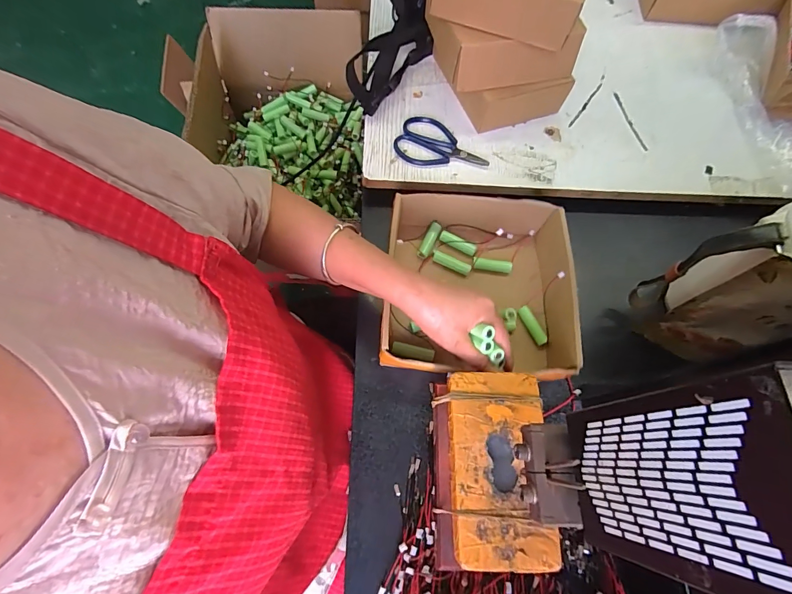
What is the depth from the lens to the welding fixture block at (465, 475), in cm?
32.7
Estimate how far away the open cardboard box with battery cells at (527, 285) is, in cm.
44.3
